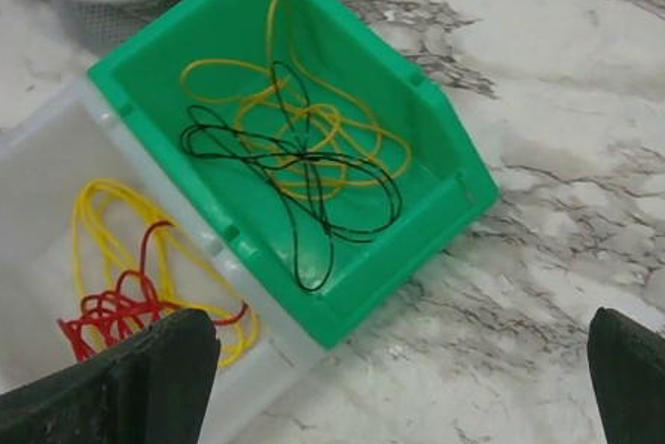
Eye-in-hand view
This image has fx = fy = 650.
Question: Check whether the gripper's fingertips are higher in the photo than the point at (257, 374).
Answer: yes

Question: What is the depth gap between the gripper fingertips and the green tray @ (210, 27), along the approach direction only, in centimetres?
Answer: 22.6

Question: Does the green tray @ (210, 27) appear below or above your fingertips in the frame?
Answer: above

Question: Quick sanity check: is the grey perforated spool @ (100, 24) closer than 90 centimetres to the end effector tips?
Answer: yes

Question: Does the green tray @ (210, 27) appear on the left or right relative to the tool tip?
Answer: left

